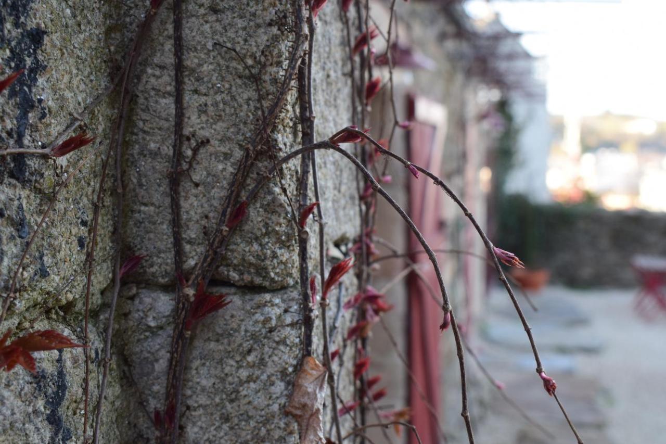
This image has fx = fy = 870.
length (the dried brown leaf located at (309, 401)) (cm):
7
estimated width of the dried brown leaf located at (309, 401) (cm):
3
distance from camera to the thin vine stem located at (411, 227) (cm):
63
